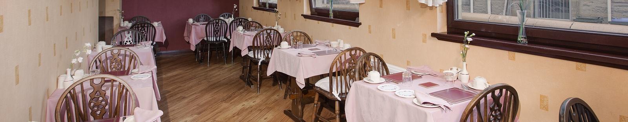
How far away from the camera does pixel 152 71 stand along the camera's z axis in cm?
306

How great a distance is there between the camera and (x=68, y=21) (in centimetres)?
301

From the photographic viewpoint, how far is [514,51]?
2.43 meters

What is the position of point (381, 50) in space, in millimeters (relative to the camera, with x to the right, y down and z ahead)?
(614, -98, 3699)

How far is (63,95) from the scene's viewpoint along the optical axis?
2.08 meters

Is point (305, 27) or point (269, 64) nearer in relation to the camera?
point (269, 64)

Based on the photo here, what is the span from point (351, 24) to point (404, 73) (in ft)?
5.46

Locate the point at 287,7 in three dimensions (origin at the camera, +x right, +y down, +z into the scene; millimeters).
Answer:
(-375, -764, 5855)

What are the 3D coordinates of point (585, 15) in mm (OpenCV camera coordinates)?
(1468, -247, 2205)

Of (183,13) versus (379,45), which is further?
(183,13)

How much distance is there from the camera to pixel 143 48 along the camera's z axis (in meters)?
4.20

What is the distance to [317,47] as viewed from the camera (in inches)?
166

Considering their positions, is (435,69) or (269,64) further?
(269,64)

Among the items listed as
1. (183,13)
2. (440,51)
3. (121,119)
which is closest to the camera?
(121,119)

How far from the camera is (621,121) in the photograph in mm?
2002

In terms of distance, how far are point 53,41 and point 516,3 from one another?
2.86 meters

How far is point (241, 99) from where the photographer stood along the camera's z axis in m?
4.47

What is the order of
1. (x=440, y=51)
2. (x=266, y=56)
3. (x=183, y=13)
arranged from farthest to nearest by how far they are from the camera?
(x=183, y=13) → (x=266, y=56) → (x=440, y=51)

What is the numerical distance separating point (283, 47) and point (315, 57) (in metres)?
0.58

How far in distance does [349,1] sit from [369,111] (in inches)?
71.7

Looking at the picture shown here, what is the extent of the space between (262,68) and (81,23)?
115 inches

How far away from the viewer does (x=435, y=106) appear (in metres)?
2.00

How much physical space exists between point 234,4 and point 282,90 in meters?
4.26
